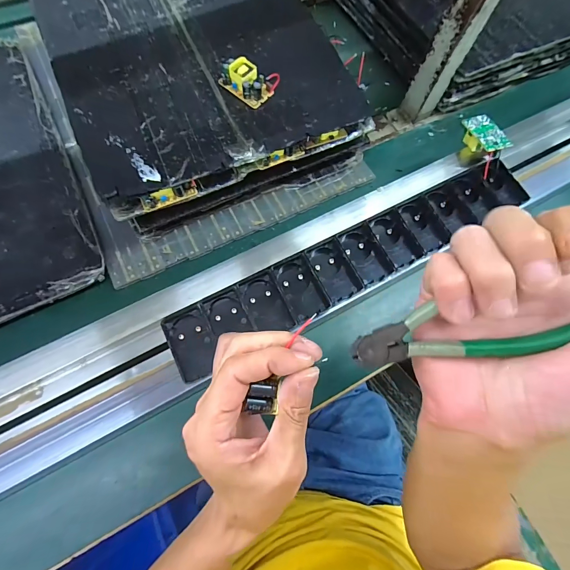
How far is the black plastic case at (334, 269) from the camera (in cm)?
36.2
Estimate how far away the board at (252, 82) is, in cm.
38.6
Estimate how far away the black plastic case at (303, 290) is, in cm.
35.2
